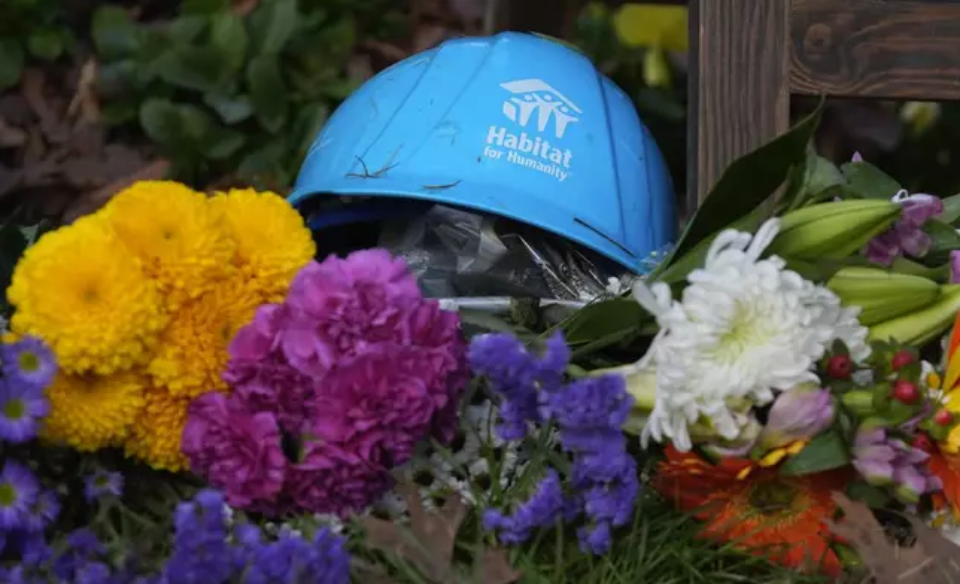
Is the spot at pixel <373, 449> nearer than 2000 mm to the camera or not? Answer: yes
Are the camera and the blue hard hat at pixel <504, 143> more than 800 mm apart? Answer: yes
From where this photo was taken, how far away is the white chrysanthemum at pixel <738, 335>? No need to be exact. Answer: roughly 1132 mm
Ranking the orange flower at pixel <756, 507> and the spot at pixel <520, 262> by distance from the camera, which comes out farther? Answer: the spot at pixel <520, 262>
